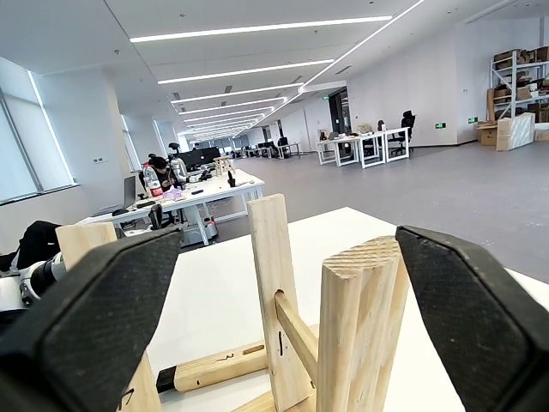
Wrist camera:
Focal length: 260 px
### Who's farther from the camera here, the surface at <113, 356> or the surface at <275, 360>?
the surface at <275, 360>

### what is distance of the surface at <129, 275> to the camera
6.8 centimeters

### Estimate the camera's range to the surface at <461, 369>.
6.4 centimeters

### Which sits further from the lens, the surface at <305, 329> or the surface at <358, 331>?
the surface at <305, 329>

### How far is the surface at <459, 262> from where the picture was taken?
6.5 centimeters

### Roughly how far is the surface at <113, 356> from the surface at <461, 369> in the actual scene?
8.4 centimeters

